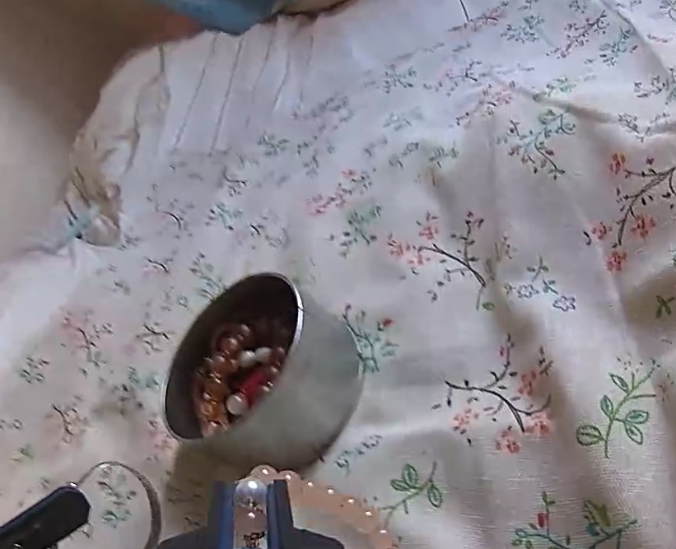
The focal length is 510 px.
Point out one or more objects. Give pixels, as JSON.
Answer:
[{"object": "pink bead bracelet", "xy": [355, 510]}]

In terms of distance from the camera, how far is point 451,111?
34.6cm

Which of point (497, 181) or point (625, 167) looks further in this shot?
point (497, 181)

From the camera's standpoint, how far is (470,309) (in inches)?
9.08

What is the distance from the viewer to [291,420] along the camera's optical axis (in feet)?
0.701

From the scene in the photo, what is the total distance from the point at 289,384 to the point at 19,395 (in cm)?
33.6

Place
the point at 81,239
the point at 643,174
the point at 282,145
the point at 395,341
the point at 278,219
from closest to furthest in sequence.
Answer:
1. the point at 643,174
2. the point at 395,341
3. the point at 278,219
4. the point at 282,145
5. the point at 81,239

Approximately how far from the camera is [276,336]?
0.256 metres

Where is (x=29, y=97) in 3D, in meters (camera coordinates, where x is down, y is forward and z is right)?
(-0.399, 0.862, -0.603)

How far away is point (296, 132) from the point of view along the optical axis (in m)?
0.552

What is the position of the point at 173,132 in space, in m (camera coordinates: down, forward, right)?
(-0.211, 0.680, -0.224)

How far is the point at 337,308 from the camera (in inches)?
11.16

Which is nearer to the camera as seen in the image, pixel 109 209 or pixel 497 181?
pixel 497 181

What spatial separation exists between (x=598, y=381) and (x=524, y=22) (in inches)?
13.65

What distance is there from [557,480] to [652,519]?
39mm

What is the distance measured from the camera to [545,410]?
6.66 inches

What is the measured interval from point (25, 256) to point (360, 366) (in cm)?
68.9

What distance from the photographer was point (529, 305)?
0.654ft
